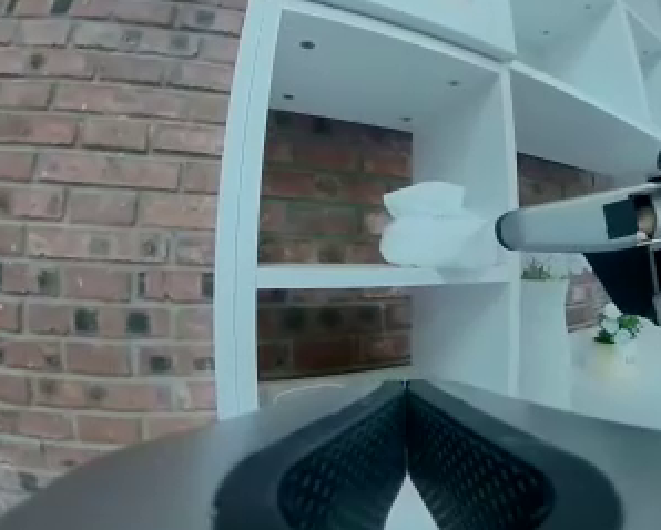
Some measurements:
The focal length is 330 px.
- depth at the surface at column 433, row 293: 472mm
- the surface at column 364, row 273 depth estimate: 284mm
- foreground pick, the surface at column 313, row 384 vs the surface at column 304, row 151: the surface at column 313, row 384
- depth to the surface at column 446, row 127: 429mm
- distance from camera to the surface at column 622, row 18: 415mm
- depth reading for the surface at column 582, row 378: 575mm
